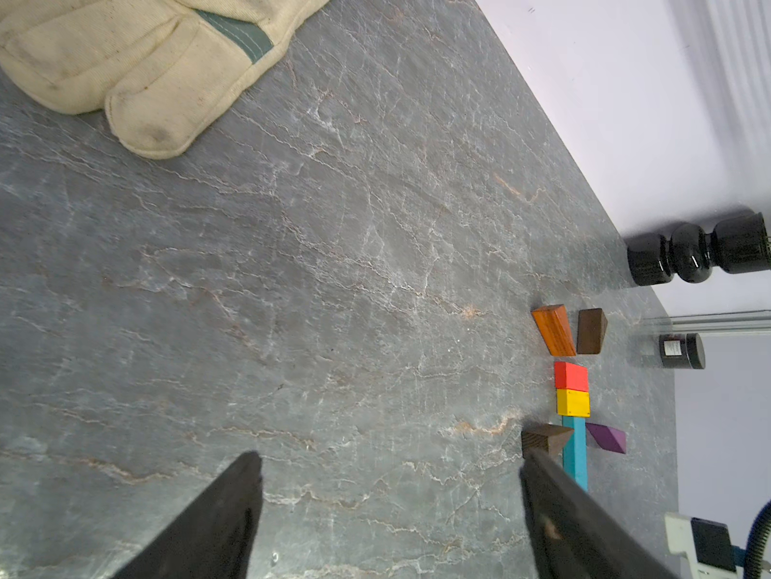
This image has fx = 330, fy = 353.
**Horizontally speaking, is the yellow brick right of the tool tip? Write 1 for yes and 0 for no.**
1

**how far till the fingertips are even with the yellow brick
Roughly is fine.**
The forward offset of the yellow brick from the gripper's fingertips along the tool axis is 230 millimeters.

